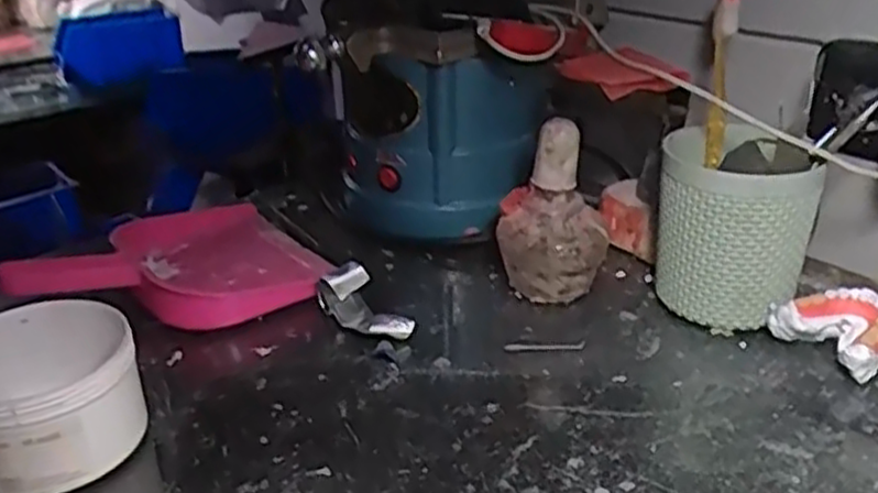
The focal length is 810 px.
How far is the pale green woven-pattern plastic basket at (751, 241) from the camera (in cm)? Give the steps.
Edges: (700, 126), (700, 325)
Physical span ~ 12.7 cm
Span in pixels = 325 - 126 = 199 px
Depth = focal length * physical span / span in pixels = 810 * 12.7 / 199 = 51.7 cm
